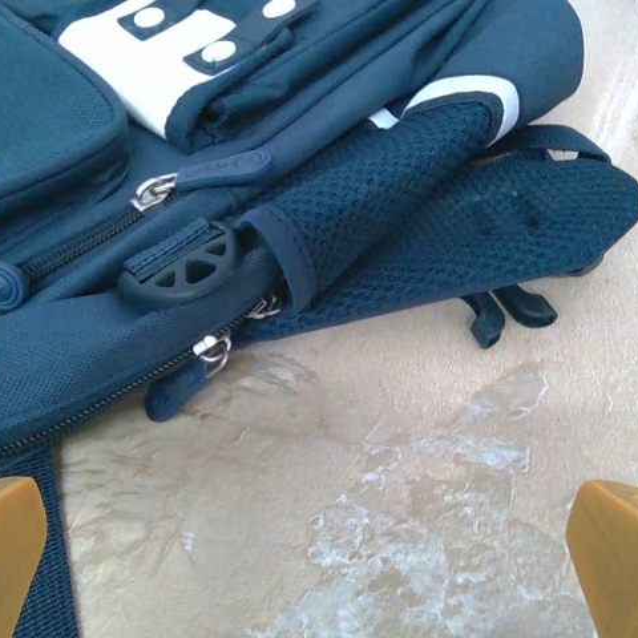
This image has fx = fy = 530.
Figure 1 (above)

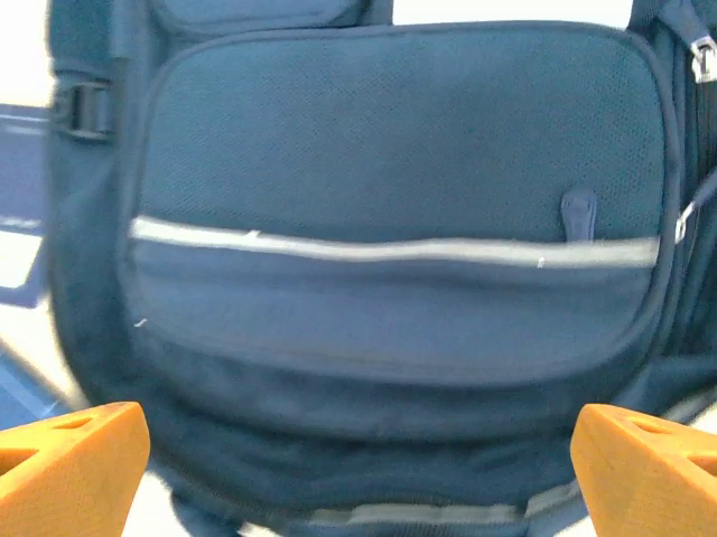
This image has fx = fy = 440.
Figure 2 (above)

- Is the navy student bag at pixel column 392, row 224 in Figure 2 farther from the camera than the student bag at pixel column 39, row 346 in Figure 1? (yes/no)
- Yes.
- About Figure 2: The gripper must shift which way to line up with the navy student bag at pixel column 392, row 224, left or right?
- Right.
